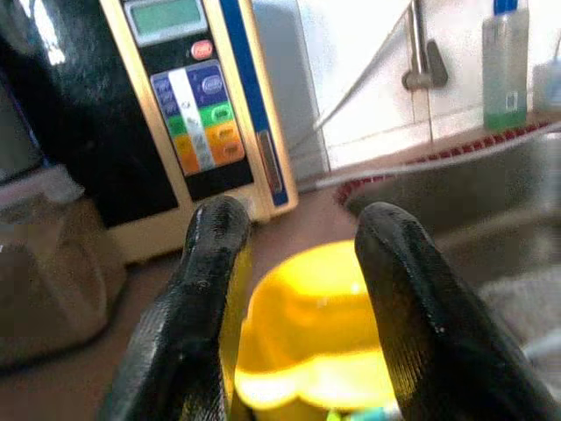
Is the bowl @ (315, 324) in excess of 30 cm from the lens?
No.
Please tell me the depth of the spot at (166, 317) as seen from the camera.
5.9 cm.
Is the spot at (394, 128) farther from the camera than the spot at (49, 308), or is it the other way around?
The spot at (394, 128).
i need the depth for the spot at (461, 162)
51.4 cm.
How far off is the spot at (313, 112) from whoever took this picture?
53.5 cm.
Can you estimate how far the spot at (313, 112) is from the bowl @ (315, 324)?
37.2 cm.
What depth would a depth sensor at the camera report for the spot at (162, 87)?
32.6 cm.
